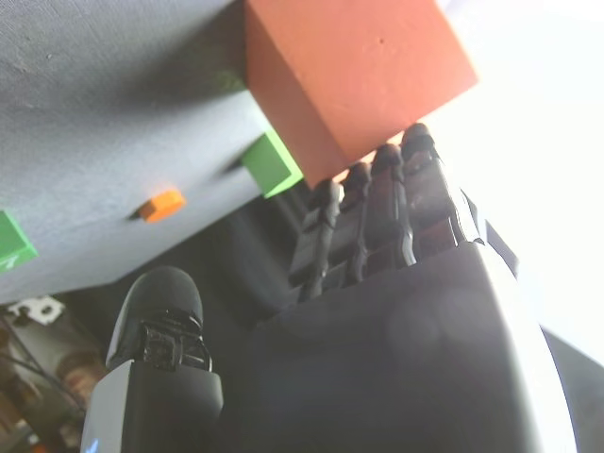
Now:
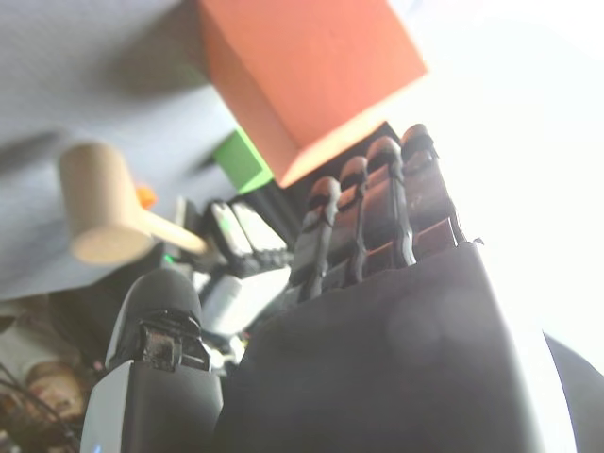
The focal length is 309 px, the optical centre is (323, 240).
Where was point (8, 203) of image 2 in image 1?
[45, 206]
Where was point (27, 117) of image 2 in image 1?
[72, 123]
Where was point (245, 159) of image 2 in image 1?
[274, 162]
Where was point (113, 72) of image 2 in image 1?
[157, 77]
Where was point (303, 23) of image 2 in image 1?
[353, 28]
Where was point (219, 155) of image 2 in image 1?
[246, 158]
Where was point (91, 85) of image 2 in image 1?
[135, 91]
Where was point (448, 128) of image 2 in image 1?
[476, 132]
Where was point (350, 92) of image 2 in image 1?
[400, 100]
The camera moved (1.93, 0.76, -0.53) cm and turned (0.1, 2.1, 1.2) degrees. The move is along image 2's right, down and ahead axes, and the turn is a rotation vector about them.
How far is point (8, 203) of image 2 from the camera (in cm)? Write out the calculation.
Same point in image 1: (45, 206)
Lens distortion: too large to triangulate
Estimated depth ≈ 23.1 cm
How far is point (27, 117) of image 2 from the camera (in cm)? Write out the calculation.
Same point in image 1: (72, 123)
Lens distortion: too large to triangulate
Estimated depth ≈ 17.1 cm
